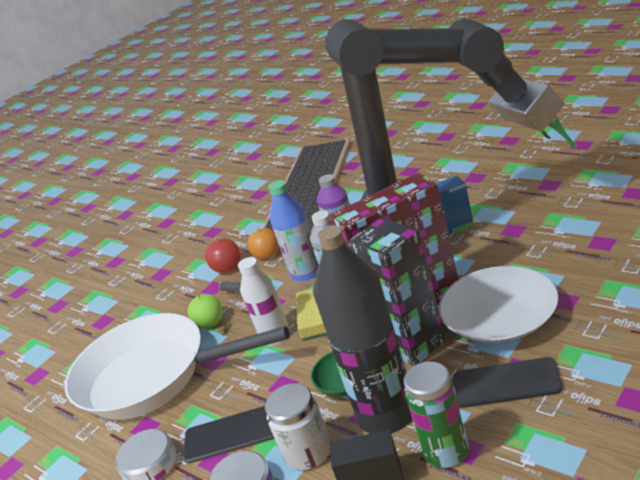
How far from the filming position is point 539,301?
3.868 feet

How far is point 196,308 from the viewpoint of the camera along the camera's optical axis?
4.443 feet

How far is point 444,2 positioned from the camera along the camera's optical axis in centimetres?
266.5

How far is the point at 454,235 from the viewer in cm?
142.1

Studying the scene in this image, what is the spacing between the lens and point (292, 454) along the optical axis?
101.9 cm

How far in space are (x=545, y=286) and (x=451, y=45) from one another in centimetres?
40.0

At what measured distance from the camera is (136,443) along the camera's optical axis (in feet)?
3.687

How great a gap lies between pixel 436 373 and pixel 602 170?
738 millimetres

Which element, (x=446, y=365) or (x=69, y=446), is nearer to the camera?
(x=446, y=365)

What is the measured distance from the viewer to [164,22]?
142.40 inches

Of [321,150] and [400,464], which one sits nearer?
[400,464]

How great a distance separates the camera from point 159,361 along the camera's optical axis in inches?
52.51

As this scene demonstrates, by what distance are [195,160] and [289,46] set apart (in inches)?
33.24

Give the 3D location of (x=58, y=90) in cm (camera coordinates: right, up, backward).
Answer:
(-106.5, 60.9, -309.5)

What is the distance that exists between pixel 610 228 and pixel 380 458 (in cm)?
63.1

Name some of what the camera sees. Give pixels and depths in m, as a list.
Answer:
- bottle [361, 335]: 0.961 m
- phone [226, 435]: 1.125 m

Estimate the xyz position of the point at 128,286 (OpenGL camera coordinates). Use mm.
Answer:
(-401, -97, -1594)

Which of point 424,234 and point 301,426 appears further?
point 424,234
